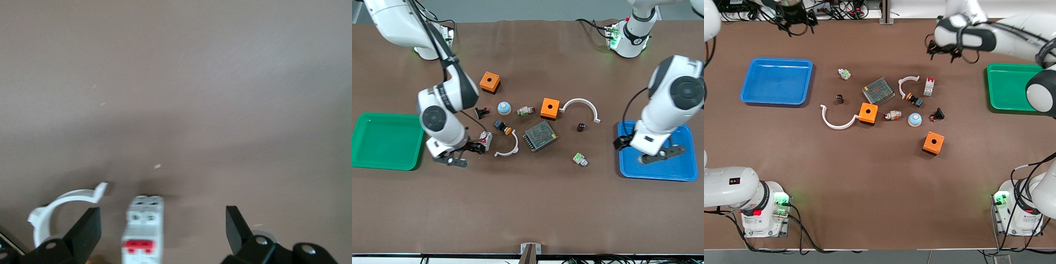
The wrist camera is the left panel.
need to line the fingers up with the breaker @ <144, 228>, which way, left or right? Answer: left
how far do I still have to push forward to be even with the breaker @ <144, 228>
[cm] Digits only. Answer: 6.9
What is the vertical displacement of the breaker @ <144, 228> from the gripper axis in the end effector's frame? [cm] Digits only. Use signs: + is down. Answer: 5.6
